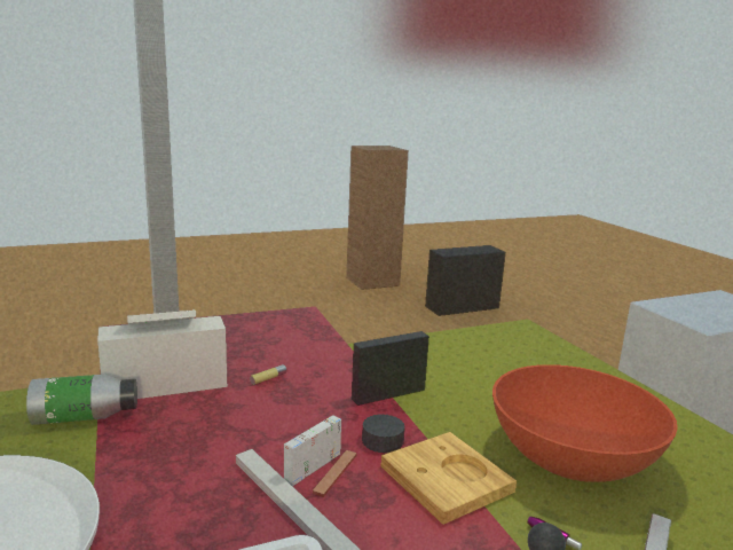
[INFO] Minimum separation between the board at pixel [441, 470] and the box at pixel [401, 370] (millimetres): 96
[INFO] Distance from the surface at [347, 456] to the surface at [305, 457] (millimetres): 49
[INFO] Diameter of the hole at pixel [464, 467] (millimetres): 40
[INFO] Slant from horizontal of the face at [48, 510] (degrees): 0
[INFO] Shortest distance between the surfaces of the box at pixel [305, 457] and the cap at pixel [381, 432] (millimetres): 27
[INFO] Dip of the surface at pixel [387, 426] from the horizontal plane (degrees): 0
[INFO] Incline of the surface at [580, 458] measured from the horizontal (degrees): 73
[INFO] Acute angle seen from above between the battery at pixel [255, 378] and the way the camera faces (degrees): 45
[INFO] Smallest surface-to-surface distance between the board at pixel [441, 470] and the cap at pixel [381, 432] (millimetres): 13
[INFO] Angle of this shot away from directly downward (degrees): 72
